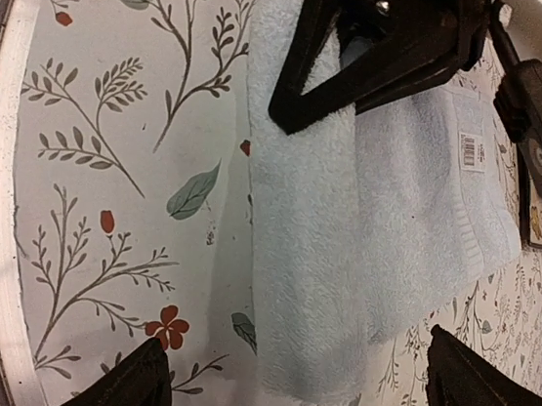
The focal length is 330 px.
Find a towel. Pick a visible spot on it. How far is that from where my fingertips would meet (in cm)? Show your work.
Where the fingertips would meet: at (299, 356), depth ≈ 9.3 cm
Towel: at (309, 296), depth ≈ 11.5 cm
Forward = object depth - fingertip depth = 11.5 - 9.3 = 2.2 cm
Right of the fingertips ≈ 0.4 cm
Down from the fingertips ≈ -1.3 cm
Total distance = √(forward² + right² + down²) = √(2.2² + 0.4² + (-1.3)²) = 2.6 cm
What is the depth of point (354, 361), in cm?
11.7
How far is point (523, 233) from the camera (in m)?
0.356
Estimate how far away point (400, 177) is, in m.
0.188
